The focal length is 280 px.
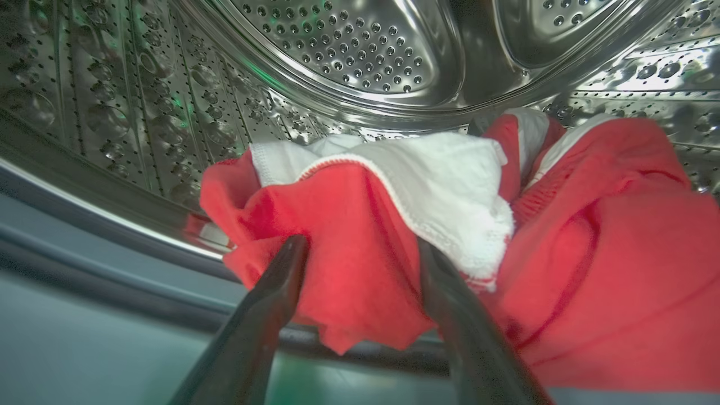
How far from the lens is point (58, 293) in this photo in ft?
0.318

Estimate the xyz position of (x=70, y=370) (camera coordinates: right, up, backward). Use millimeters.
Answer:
(-102, -61, -89)

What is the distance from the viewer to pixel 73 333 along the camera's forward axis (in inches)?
3.72

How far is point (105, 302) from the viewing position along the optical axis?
0.106 m

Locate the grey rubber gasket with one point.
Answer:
(84,237)

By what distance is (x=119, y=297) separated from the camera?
110mm

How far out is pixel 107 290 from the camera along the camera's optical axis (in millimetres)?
108

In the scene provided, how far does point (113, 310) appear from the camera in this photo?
0.106 meters

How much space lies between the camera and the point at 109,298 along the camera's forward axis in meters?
0.108

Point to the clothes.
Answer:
(608, 252)

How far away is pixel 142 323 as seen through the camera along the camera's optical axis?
109mm
